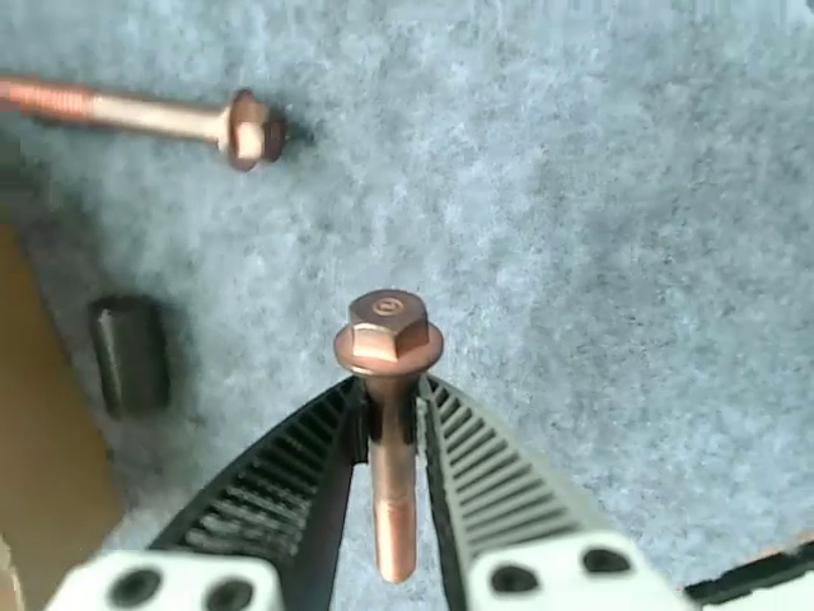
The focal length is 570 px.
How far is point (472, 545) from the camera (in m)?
0.082
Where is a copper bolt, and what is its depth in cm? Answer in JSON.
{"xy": [388, 336], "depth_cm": 10.4}
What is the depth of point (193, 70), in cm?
14.7
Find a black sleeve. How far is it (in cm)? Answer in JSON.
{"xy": [131, 353], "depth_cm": 16.3}
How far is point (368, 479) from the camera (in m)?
0.184
